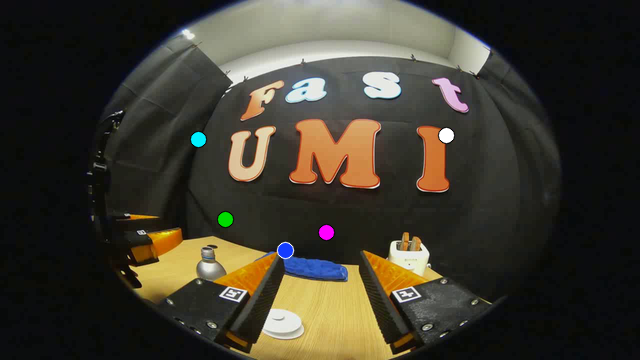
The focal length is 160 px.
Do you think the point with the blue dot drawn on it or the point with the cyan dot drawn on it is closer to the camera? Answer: The point with the blue dot drawn on it.
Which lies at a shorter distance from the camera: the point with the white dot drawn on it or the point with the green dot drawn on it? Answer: The point with the white dot drawn on it.
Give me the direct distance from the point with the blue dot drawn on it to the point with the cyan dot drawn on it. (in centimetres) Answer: 104.1 centimetres.
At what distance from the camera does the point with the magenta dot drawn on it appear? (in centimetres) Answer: 62.5 centimetres.
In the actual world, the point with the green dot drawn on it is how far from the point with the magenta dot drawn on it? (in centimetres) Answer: 55.8 centimetres.
